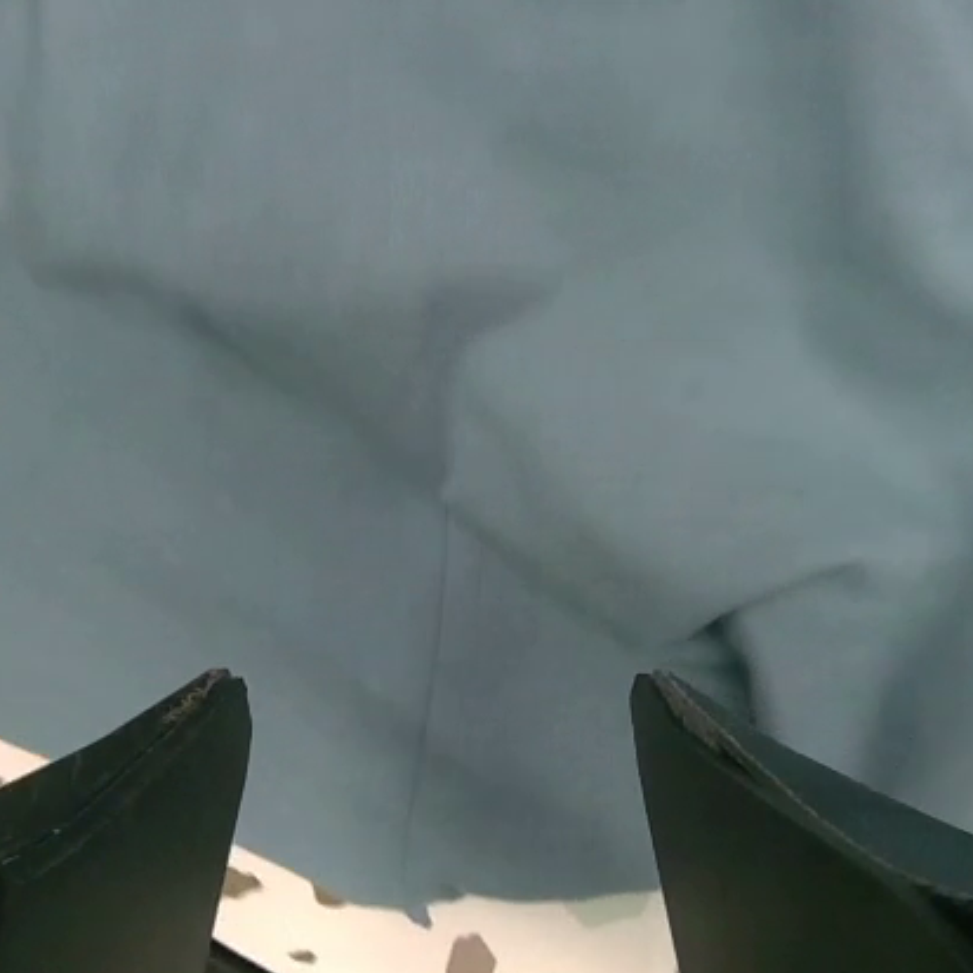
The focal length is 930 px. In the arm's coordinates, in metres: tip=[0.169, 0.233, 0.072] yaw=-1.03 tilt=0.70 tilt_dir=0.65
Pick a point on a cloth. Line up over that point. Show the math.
Cloth: pixel (444, 366)
Where the gripper would land: (463, 609)
Gap right in the picture ≈ -0.004 m
Gap up in the picture ≈ 0.053 m
Picture right, in the arm's axes = (cos(yaw), sin(yaw)) = (cos(-1.03), sin(-1.03)) = (0.515, -0.857)
Picture up, in the arm's axes = (-sin(yaw), cos(yaw)) = (0.857, 0.515)
Move = gap right × picture right + gap up × picture up = -0.004 × (0.515, -0.857) + 0.053 × (0.857, 0.515) = (0.043, 0.031) m
Goal = tip + move = (0.169, 0.233) + (0.043, 0.031) = (0.212, 0.264) m
Distance to move = √(0.043² + 0.031²) = 0.053 m
Lined up already (within 0.02 m)? 0.053 ≥ 0.02, so no
